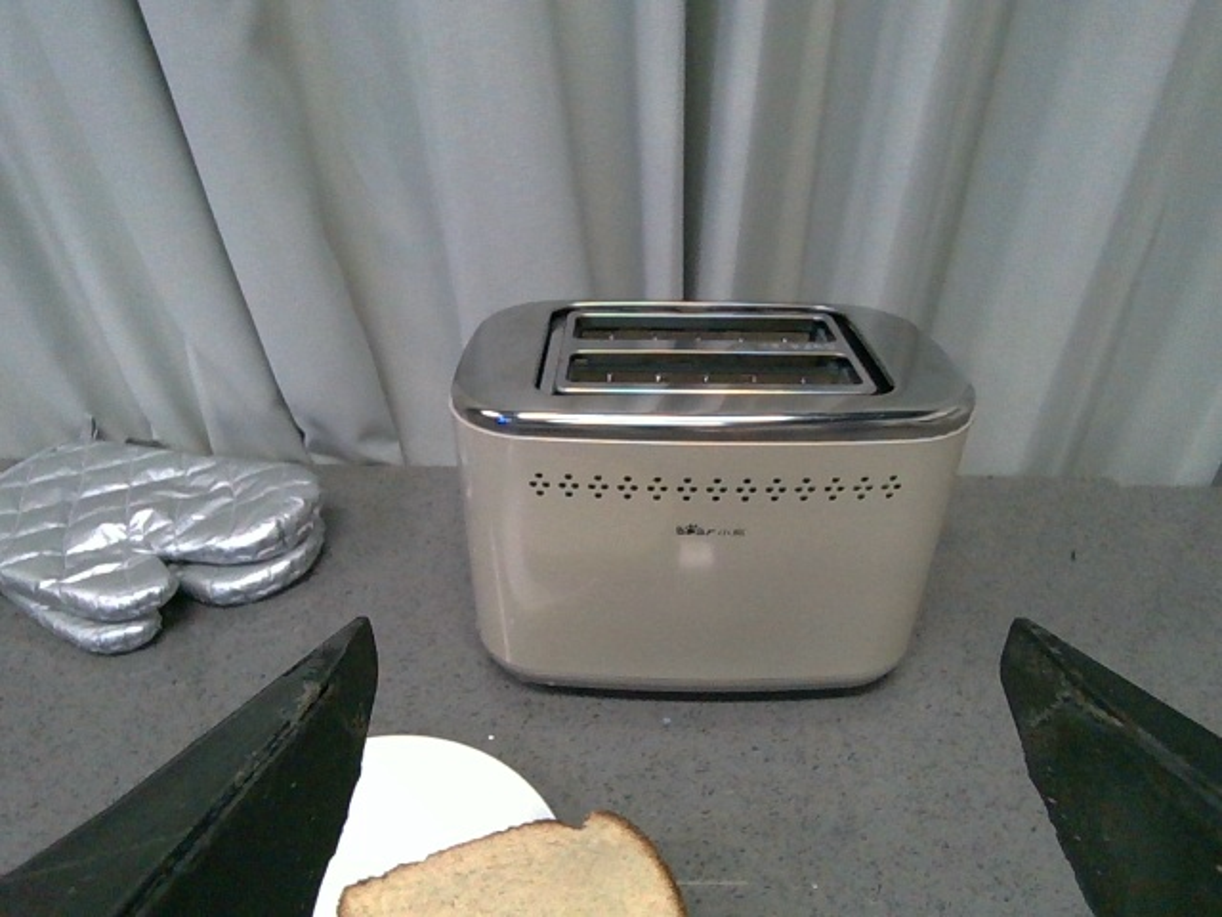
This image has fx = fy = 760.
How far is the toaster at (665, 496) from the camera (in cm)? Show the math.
Physical size ≈ 23.4 cm
Edges: (463, 496), (948, 496)
Apparent size = 948 - 463 = 485 px
Distance = focal length × physical size / apparent size = 760 × 23.4 / 485 = 36.7 cm
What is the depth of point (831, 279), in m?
0.592
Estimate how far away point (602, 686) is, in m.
0.422
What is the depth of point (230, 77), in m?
0.474
